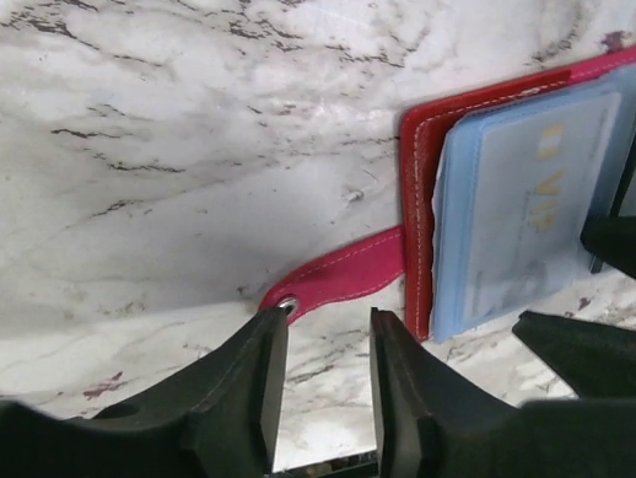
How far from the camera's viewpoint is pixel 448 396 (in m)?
0.08

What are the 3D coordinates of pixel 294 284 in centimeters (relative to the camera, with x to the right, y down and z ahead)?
(-0.8, 1.5, 16.0)

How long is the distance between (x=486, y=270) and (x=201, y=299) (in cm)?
10.3

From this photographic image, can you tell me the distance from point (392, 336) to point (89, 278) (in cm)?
8.5

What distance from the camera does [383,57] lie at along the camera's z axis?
12.8 centimetres

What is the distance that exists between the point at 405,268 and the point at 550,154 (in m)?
0.06

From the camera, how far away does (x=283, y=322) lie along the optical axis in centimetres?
14.6

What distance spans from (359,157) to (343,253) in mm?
34

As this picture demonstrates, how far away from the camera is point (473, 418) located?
66mm

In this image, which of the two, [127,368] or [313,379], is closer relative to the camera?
[127,368]

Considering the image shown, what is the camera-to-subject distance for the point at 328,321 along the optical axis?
0.587ft

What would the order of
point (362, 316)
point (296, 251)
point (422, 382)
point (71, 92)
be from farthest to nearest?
point (362, 316) > point (296, 251) > point (71, 92) > point (422, 382)

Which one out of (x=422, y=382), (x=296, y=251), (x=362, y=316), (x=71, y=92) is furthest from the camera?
(x=362, y=316)

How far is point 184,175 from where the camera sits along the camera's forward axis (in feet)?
0.42

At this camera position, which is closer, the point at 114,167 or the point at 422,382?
the point at 422,382

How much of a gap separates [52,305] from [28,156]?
4.4 cm

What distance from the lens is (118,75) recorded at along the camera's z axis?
11.0 cm

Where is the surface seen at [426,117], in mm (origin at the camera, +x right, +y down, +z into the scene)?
(31, -35, 139)

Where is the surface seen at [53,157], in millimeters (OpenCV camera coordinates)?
(-61, -19, 115)

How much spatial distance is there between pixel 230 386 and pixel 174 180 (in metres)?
0.06

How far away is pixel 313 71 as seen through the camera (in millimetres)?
124

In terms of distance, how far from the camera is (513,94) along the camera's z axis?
14.4 cm

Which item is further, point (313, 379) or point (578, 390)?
point (313, 379)
